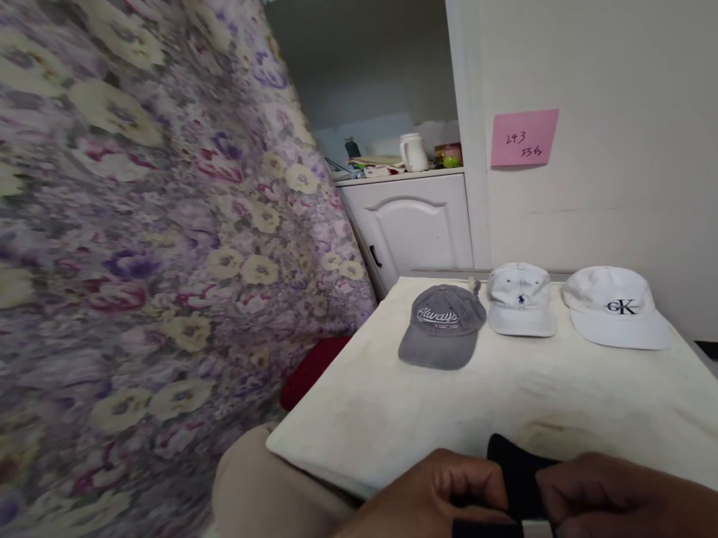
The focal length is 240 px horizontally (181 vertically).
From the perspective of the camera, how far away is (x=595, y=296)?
0.397 metres

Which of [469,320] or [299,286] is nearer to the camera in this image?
[469,320]

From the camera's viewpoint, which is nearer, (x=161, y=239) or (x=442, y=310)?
(x=442, y=310)

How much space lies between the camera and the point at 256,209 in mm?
689

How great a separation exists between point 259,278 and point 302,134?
1.681 ft

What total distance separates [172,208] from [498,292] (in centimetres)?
68.4

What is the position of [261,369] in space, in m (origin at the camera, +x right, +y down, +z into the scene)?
(-0.245, 0.360, 0.780)

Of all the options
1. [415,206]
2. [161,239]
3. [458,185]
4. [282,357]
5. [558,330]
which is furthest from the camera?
[282,357]

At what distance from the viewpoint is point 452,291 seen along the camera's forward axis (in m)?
0.522

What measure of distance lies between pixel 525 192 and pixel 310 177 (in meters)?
0.609

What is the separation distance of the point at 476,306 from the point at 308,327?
1.851 feet

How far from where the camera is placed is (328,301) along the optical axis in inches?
38.37

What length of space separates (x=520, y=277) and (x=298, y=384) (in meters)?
0.740

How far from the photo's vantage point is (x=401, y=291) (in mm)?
746

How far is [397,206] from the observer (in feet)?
2.647

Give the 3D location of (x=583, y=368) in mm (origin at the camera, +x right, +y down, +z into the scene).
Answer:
(387, 239, 337)

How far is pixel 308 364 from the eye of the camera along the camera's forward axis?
34.83 inches

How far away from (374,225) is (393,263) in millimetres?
212

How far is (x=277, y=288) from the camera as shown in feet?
2.503

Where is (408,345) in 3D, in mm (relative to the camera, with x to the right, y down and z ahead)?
(104, 212, 503)

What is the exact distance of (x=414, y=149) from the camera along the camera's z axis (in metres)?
0.704

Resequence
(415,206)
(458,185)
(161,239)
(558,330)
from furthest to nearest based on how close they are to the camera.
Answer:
(415,206) → (458,185) → (161,239) → (558,330)
